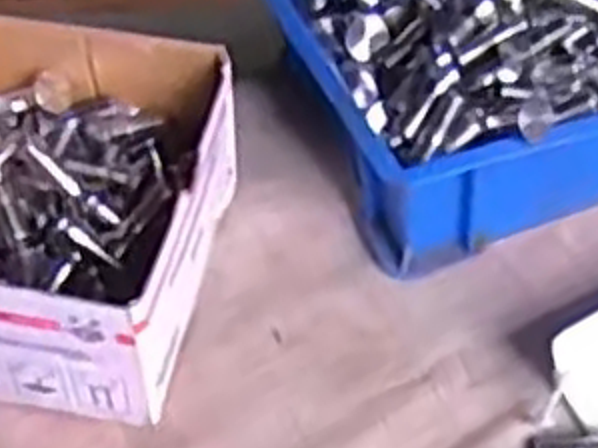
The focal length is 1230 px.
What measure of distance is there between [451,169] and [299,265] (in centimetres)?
9.7

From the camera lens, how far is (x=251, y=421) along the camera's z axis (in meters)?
0.505

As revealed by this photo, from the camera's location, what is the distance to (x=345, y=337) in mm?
537

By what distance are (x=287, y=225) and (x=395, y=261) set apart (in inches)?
2.25

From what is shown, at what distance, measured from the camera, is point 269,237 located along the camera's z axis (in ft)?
1.901

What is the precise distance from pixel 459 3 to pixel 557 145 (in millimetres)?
94

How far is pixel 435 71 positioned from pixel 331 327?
0.398 feet

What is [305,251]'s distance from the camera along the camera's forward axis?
1.879ft

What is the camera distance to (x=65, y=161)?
1.808 feet

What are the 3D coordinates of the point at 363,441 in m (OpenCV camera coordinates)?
(0.026, 0.088, 0.502)

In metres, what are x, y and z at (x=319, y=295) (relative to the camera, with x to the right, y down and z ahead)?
(0.009, 0.032, 0.553)

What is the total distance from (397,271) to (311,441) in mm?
95

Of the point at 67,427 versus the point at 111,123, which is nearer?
the point at 67,427

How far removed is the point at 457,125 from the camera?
1.705ft

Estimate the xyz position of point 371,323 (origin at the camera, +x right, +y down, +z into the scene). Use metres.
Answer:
(0.032, 0.043, 0.542)

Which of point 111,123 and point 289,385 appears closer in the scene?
point 289,385

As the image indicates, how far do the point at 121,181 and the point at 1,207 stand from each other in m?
0.051

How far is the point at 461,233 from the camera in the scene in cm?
55.4

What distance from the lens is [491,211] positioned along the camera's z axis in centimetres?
55.0

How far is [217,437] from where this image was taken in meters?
0.504
